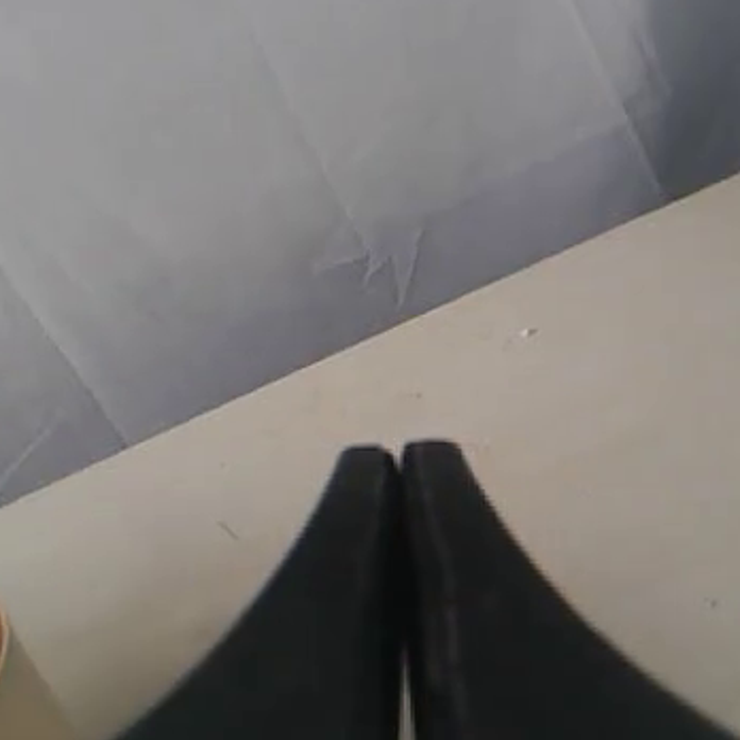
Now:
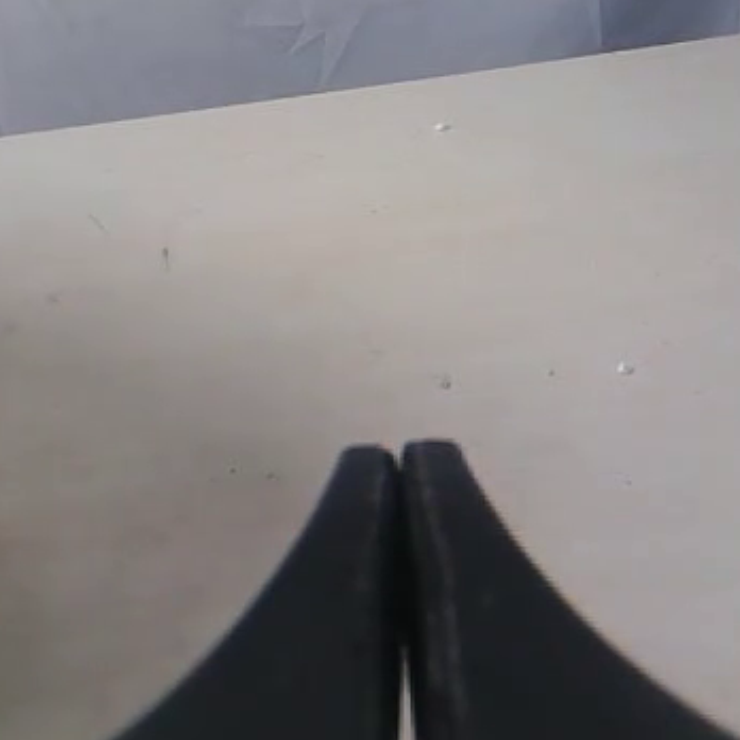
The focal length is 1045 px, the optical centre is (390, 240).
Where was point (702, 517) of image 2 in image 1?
out of view
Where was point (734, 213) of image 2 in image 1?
out of view
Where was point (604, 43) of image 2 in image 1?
[664, 193]
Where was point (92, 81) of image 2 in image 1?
[188, 363]
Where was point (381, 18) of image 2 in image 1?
[440, 226]
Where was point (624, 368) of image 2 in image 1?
out of view
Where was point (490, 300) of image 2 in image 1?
[625, 526]
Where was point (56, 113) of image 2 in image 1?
[162, 401]
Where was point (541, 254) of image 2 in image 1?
[663, 457]
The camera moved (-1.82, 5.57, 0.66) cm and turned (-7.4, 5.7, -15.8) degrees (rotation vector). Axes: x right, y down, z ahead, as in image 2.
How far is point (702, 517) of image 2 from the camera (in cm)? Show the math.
Match in image 1: out of view, so can't triangulate
Depth ≈ 36.2 cm
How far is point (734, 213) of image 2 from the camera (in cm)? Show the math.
Match in image 1: out of view, so can't triangulate
Depth ≈ 52.5 cm
